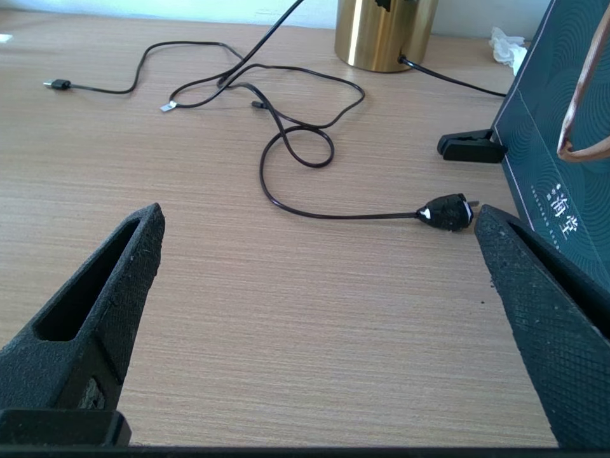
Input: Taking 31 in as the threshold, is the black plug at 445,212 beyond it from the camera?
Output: no
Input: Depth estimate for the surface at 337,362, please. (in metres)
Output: The surface at 337,362 is at a depth of 0.269 m.
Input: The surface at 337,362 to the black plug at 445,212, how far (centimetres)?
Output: The straight-line distance between the surface at 337,362 and the black plug at 445,212 is 15.1 cm.
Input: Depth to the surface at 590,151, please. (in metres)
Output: From where the picture was taken, the surface at 590,151 is about 0.205 m away.
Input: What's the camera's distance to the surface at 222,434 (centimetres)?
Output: The distance between the lens and the surface at 222,434 is 23.7 cm.
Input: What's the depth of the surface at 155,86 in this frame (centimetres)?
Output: The camera sees the surface at 155,86 at a depth of 46.8 cm.
